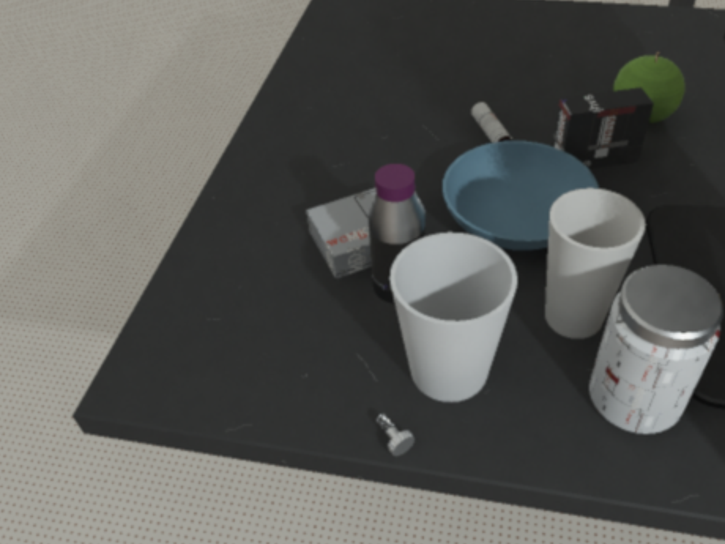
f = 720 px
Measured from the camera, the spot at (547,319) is 0.582 metres away.
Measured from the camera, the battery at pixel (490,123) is 0.751 metres away.
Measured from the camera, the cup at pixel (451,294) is 0.544 metres away.
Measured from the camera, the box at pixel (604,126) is 0.680 metres away.
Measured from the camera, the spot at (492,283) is 0.514 metres away.
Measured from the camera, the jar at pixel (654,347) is 0.443 metres away.
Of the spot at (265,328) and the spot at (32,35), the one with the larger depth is the spot at (32,35).
